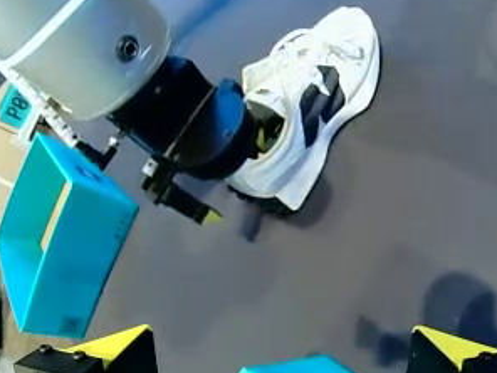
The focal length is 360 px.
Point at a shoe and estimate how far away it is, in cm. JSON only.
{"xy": [318, 76], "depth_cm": 38.3}
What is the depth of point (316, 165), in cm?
42.1
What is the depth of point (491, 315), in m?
0.29
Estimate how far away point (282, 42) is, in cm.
40.7
